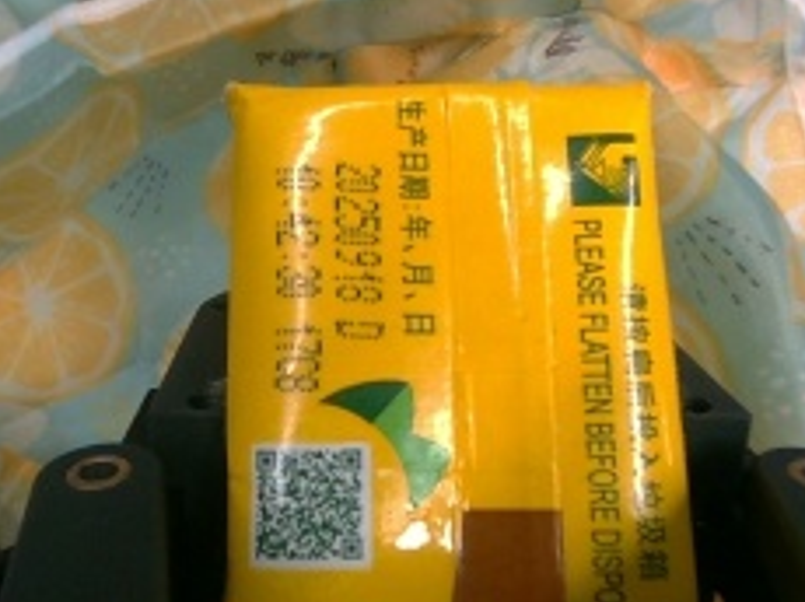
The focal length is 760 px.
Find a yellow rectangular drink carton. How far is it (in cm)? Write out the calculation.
Pixel: (463, 404)
Edges: (225, 400), (677, 400)
Size in the image = 677 - 225 = 452 px
Actual size ~ 4.2 cm
Distance = focal length * actual size / size in the image = 760 * 4.2 / 452 = 7.1 cm
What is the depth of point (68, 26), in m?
0.134
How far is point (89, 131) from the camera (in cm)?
15.3
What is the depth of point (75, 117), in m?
0.142
